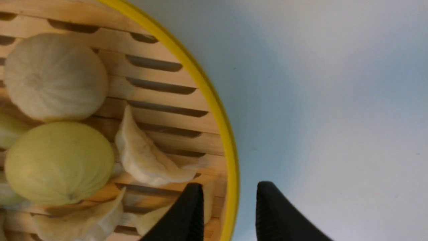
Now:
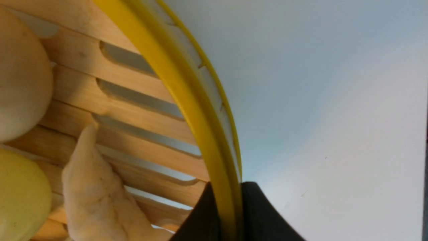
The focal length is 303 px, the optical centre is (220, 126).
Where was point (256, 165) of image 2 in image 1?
[330, 156]
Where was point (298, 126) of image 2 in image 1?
[372, 115]
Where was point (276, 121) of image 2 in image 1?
[349, 109]
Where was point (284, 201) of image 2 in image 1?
[363, 201]
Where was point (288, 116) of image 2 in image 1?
[361, 104]
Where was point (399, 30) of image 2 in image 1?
out of view
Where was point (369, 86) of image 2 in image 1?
out of view
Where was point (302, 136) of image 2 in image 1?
[377, 126]
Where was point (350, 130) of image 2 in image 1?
out of view
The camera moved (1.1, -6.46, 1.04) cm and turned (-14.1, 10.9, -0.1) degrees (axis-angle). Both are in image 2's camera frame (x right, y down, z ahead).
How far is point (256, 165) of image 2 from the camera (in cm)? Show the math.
Same point in image 1: (330, 156)
Lens distortion: small
With the camera's turn undone = (330, 156) rotated by (14.1, -10.9, 0.1) degrees = (268, 81)
Disparity in y = 81 - 165 = -84 px
Pixels from centre = 81 - 126 = -45 px
Depth = (focal length * move down - pixels from centre * move ahead) / disparity = (303 * (-6.46) - (-45) * 1.04) / (-84) = (-1957.38 - (-46.8)) / (-84) = -1910.58 / (-84) = 22.7 cm
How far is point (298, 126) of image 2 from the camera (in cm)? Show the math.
Same point in image 1: (372, 115)
Lens distortion: small
With the camera's turn undone = (372, 115) rotated by (14.1, -10.9, 0.1) degrees = (310, 42)
Disparity in y = 42 - 126 = -84 px
Pixels from centre = 42 - 126 = -84 px
Depth = (focal length * move down - pixels from centre * move ahead) / disparity = (303 * (-6.46) - (-84) * 1.04) / (-84) = (-1957.38 - (-87.36)) / (-84) = -1870.02 / (-84) = 22.3 cm
